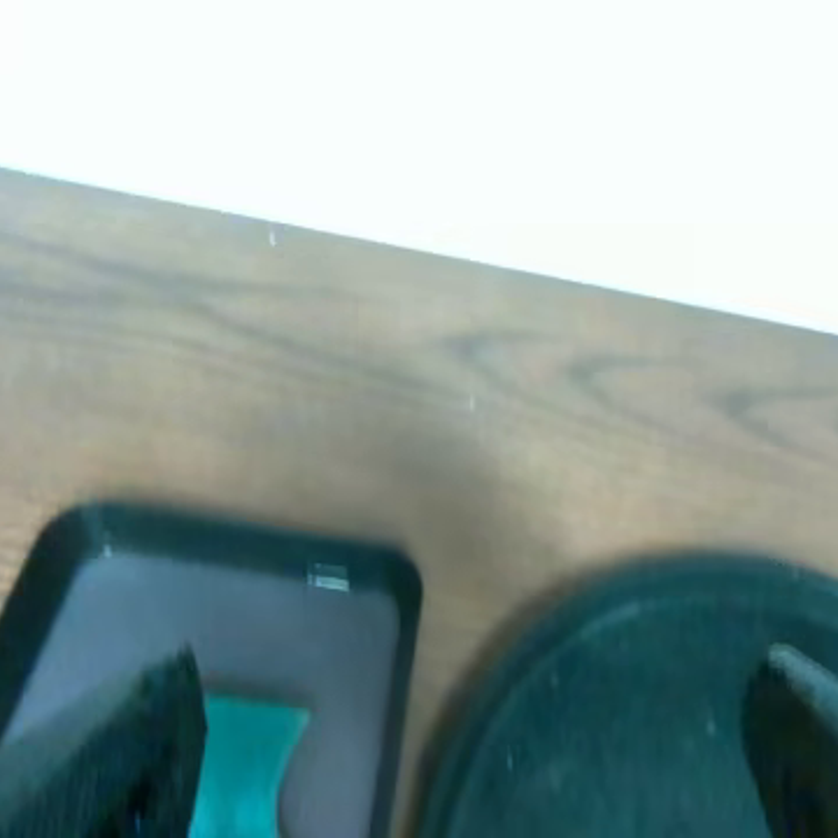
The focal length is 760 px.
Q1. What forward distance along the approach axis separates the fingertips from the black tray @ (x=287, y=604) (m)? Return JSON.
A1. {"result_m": 0.243}

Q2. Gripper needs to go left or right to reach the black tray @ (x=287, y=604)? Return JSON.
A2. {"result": "left"}

